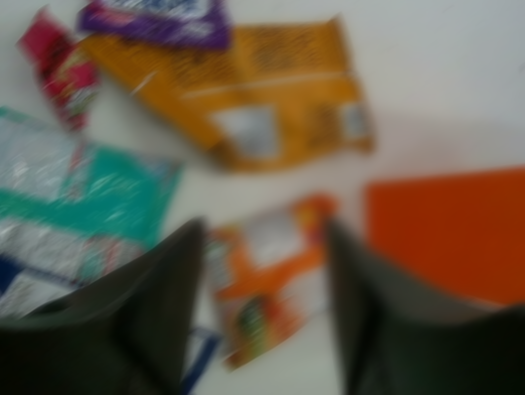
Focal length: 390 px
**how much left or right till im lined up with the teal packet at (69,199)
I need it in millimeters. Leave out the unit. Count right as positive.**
-162

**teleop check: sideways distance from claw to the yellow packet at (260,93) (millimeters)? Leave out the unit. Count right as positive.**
-17

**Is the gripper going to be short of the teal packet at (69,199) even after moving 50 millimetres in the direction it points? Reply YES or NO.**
YES

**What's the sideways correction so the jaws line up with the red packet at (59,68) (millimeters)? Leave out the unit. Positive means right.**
-175

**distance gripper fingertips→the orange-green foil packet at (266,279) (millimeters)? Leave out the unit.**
242

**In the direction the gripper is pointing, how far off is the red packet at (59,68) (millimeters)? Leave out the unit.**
184

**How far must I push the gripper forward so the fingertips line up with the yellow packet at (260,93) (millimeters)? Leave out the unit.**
238

